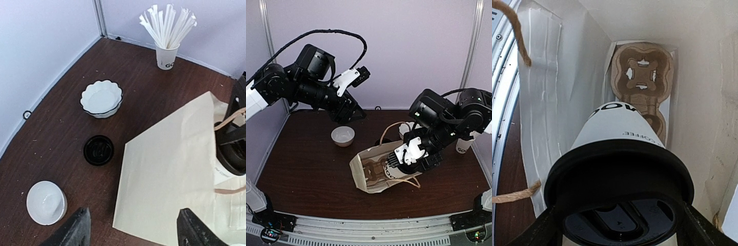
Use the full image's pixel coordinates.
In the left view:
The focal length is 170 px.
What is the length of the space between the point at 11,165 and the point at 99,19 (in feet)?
2.448

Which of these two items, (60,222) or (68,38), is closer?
(60,222)

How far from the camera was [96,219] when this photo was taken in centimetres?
40.5

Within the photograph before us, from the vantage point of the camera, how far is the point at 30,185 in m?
0.467

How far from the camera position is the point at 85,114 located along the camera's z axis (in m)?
0.570

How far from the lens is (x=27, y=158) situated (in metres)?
0.515

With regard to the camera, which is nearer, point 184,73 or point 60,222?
point 60,222

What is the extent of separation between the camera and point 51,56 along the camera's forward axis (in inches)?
24.63

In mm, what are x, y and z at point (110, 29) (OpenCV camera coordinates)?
(-69, -480, 804)

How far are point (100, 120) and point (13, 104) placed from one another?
341 mm

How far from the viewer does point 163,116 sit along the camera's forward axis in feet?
1.744

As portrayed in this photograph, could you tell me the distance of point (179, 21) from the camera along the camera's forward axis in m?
0.490

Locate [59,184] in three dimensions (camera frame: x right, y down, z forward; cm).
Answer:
(-18.9, 17.9, 46.1)

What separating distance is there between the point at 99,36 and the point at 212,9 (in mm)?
559

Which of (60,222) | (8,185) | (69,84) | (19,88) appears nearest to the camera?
(60,222)

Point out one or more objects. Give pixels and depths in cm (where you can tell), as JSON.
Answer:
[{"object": "bag", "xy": [168, 175]}, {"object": "plain white bowl", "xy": [46, 202], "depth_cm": 41.9}, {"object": "fluted white bowl", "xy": [101, 98], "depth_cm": 58.1}, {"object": "loose black lid", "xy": [98, 149], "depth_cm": 49.0}]

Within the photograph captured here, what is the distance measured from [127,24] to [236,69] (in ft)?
1.750

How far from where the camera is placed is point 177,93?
22.39 inches
